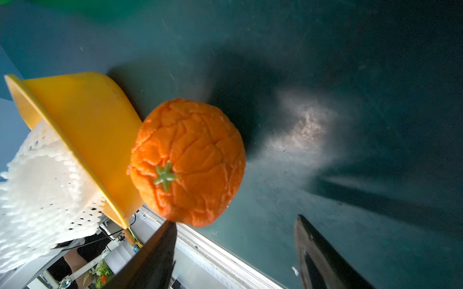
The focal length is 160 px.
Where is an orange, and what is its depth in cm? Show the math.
Location: (188, 159)
Edges: (135, 141), (241, 181)
Size in the image = √((241 - 135)² + (181 - 141)²) = 113 px
Real size ≈ 6.1 cm
Depth = focal length × real size / size in the image = 160 × 6.1 / 113 = 8.6 cm
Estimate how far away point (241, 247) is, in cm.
20.2
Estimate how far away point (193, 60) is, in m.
0.110
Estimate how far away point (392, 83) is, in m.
0.063
